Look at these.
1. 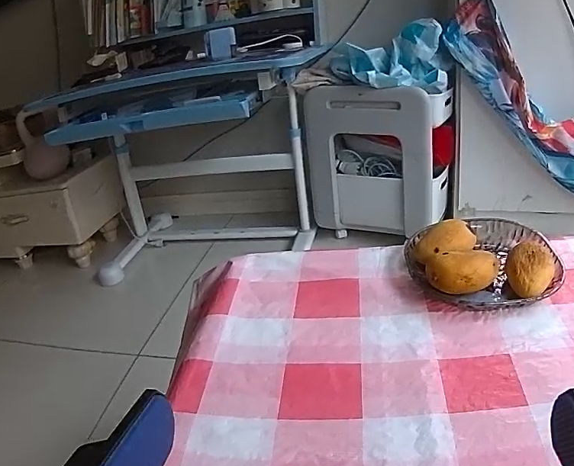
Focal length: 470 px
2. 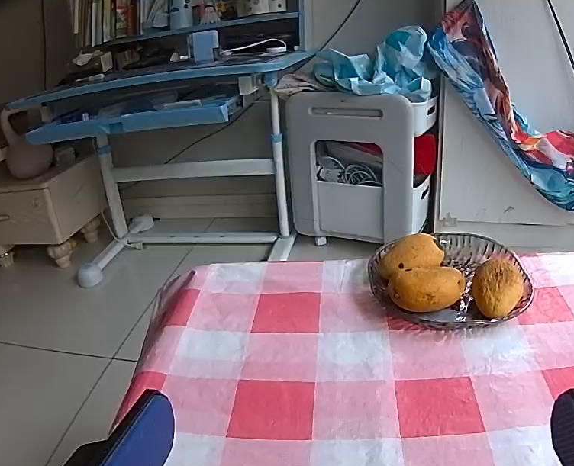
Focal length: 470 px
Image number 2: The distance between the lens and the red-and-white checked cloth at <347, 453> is 27 centimeters.
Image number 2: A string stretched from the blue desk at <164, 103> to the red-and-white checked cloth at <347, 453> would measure 94 centimeters.
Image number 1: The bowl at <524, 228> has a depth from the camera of 44 centimeters.
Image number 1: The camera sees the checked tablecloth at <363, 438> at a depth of 27 centimeters.
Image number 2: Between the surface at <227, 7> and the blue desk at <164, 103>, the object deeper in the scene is the surface at <227, 7>.
